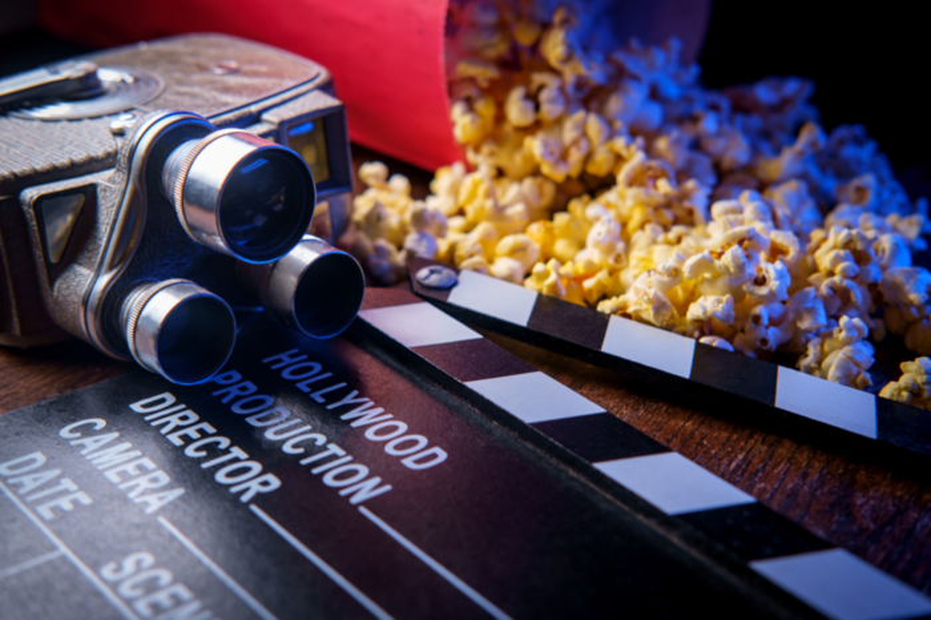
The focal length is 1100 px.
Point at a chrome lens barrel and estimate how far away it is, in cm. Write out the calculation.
Pixel: (241, 194)
Opposite edges: (165, 162), (309, 224)
Size in the image = √((309 − 165)² + (224 − 162)²) = 157 px
Physical size ≈ 3.7 cm
Depth = focal length × physical size ÷ size in the image = 1100 × 3.7 ÷ 157 = 25.9 cm
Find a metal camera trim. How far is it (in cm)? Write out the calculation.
Pixel: (127, 226)
Opposite edges: (89, 341), (166, 112)
Size in the image = √((166 − 89)² + (341 − 112)²) = 242 px
Physical size ≈ 5.9 cm
Depth = focal length × physical size ÷ size in the image = 1100 × 5.9 ÷ 242 = 26.8 cm
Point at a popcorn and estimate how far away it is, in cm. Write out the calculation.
Pixel: (841, 354)
Opposite edges: (801, 370), (869, 343)
Size in the image = √((869 − 801)² + (370 − 343)²) = 73 px
Physical size ≈ 1.9 cm
Depth = focal length × physical size ÷ size in the image = 1100 × 1.9 ÷ 73 = 28.6 cm
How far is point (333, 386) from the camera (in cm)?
27.8
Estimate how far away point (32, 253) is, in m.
0.275
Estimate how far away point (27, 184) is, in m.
0.270
